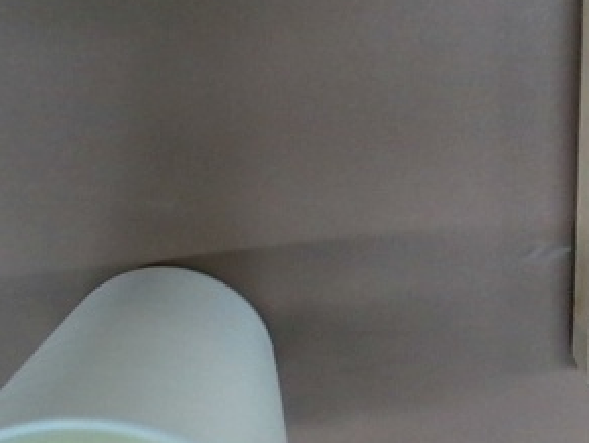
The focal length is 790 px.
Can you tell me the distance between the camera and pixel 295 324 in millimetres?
210

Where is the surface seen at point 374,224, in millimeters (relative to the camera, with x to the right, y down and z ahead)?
(20, 1, 198)

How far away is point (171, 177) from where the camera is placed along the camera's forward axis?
19.4 cm

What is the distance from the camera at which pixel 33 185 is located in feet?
0.640

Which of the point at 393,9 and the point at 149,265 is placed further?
the point at 149,265

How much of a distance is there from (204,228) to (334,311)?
1.60 inches

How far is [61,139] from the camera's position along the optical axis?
19.0cm

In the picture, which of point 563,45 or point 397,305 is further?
point 397,305

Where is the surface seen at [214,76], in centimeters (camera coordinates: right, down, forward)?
(-1.9, -3.3, 18.5)

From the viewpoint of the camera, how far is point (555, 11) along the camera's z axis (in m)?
0.177

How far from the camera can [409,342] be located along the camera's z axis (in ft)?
0.690

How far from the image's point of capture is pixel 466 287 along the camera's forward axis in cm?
20.4

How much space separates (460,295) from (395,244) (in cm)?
2.3

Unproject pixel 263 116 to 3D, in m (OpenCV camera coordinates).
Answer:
(-0.007, -0.024, 0.188)

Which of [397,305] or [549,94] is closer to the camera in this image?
[549,94]

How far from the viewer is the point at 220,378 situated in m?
0.155

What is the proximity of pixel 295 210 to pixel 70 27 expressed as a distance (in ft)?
0.222

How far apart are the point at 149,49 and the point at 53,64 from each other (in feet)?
0.074

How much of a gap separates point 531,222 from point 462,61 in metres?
0.045

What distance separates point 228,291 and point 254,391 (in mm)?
43

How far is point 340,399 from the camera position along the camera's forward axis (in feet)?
0.715
